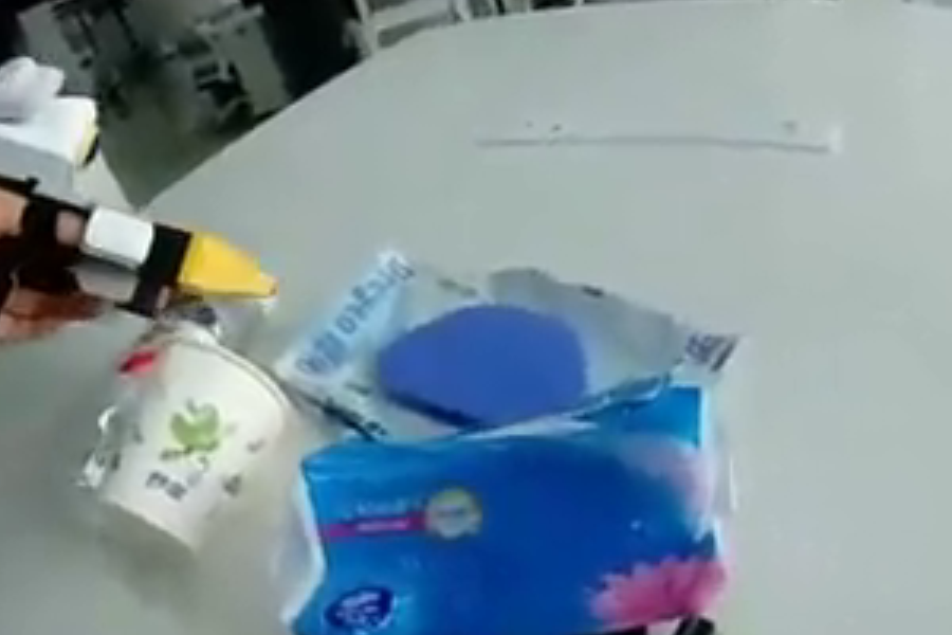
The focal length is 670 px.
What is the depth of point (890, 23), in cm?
54.7
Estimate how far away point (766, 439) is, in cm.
22.7
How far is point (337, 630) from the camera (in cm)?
19.2
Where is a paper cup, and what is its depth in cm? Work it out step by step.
Pixel: (198, 423)
Endpoints: (125, 399), (248, 477)
Size in the image = √((248 − 125)² + (477 − 399)²) = 146 px
True size ≈ 6.5 cm
Depth = focal length × true size ÷ size in the image = 670 × 6.5 ÷ 146 = 29.8 cm
